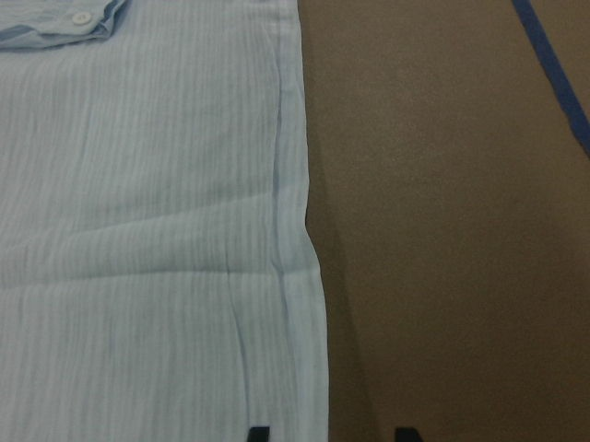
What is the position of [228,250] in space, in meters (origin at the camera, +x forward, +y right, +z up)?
(0.208, -0.033, -0.015)

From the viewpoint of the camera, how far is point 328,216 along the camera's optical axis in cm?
21.1

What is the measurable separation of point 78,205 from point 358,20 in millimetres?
198

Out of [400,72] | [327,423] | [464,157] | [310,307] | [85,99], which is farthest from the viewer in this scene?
[85,99]

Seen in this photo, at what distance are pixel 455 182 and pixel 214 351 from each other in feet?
0.459

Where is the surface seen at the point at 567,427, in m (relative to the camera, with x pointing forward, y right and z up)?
(0.161, 0.103, -0.079)

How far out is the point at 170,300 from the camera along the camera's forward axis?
7.95 inches

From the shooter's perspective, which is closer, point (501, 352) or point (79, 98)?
point (501, 352)

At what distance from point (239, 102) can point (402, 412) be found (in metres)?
0.181

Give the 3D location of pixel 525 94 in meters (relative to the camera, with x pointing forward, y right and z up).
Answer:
(0.226, 0.122, 0.067)

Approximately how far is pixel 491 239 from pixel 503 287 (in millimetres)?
23

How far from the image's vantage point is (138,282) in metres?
0.208

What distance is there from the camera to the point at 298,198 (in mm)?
214

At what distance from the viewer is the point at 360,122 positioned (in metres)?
0.232

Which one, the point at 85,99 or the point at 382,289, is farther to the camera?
the point at 85,99

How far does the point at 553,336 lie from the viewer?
175 mm

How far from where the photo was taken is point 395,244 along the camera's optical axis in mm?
201

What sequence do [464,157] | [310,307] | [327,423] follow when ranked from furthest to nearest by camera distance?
[464,157]
[310,307]
[327,423]

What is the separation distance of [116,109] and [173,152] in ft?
0.175

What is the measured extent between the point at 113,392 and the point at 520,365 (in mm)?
173

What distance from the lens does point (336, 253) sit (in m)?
0.203

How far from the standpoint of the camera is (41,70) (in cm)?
27.8

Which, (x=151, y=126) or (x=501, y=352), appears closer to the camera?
(x=501, y=352)
